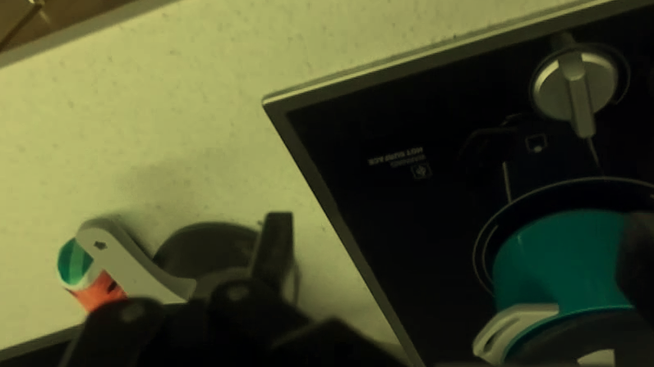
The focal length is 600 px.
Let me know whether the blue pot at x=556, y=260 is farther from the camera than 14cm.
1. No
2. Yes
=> 2.
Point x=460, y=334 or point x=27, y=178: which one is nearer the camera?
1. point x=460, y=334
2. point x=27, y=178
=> 2.
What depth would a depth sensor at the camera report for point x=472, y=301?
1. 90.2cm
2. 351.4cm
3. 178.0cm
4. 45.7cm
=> 4.
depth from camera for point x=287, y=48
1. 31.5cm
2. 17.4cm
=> 1.
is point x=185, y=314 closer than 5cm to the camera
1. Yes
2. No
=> 2.
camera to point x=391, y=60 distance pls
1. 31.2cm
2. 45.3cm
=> 1.
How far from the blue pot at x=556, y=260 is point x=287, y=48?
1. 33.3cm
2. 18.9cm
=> 2.
